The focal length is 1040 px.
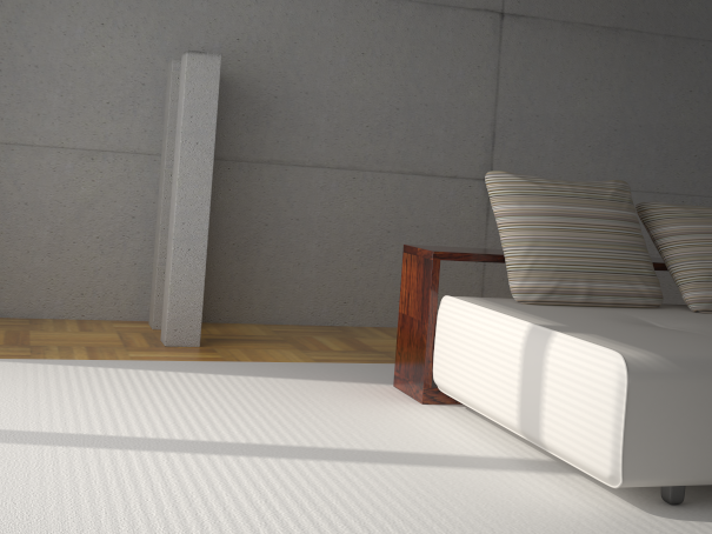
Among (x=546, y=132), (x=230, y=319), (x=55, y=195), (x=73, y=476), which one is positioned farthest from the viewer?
(x=546, y=132)

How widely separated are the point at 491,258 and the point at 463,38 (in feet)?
9.46

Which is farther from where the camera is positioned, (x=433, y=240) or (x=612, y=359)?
(x=433, y=240)

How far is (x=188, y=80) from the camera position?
586 cm

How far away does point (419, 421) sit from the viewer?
4.57 m

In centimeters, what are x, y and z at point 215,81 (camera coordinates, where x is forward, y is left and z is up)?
(591, 80, 106)

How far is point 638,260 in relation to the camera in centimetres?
490

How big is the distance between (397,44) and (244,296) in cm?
205

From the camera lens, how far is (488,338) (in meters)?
4.32

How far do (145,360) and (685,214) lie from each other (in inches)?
113

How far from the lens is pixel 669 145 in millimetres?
7961

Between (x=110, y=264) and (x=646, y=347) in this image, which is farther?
(x=110, y=264)

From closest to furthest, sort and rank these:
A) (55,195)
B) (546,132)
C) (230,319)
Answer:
(55,195)
(230,319)
(546,132)

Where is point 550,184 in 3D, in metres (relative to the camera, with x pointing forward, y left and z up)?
(4.96, -0.93, 0.40)

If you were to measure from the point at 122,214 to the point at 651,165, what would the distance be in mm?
3983

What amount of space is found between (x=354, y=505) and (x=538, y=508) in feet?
1.98

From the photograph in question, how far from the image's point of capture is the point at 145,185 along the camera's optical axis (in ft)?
22.3

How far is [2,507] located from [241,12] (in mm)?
4447

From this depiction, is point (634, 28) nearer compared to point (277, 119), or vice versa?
point (277, 119)

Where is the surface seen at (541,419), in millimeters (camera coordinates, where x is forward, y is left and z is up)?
(3878, -684, -556)

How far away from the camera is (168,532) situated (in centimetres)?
301

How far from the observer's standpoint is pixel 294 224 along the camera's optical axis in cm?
712

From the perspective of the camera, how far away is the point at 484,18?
7388 mm
